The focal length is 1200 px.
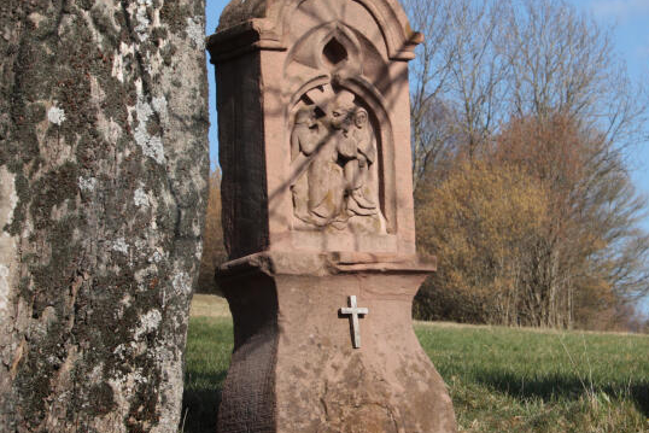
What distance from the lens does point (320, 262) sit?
231 inches

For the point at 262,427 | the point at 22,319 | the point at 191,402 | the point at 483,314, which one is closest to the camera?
the point at 22,319

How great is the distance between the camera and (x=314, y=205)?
6.15m

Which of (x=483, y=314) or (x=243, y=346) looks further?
(x=483, y=314)

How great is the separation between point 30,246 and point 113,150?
1.60 feet

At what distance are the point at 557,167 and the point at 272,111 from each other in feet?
77.1

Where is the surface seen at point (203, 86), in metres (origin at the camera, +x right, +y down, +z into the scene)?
(-0.48, -0.52, 4.88)

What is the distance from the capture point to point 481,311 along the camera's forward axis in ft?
87.6

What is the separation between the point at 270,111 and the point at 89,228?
1688 mm

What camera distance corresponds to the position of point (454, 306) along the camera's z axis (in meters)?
27.2

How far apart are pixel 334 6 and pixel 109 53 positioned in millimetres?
1865

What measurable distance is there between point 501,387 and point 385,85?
9.00 ft

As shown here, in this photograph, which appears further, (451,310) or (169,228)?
(451,310)

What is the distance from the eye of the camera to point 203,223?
4.94 meters

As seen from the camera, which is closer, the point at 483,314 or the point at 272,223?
the point at 272,223

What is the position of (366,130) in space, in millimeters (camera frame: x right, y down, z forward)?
(223, -457, 6426)

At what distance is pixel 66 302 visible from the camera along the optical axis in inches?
175

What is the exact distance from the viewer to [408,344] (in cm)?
612

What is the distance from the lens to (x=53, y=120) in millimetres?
4492

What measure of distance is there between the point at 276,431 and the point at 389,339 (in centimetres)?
82

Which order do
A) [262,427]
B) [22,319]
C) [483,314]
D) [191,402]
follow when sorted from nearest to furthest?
[22,319]
[262,427]
[191,402]
[483,314]

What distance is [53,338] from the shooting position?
14.5 feet

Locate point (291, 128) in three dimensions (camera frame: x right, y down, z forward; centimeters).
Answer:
(-17, -45, 615)
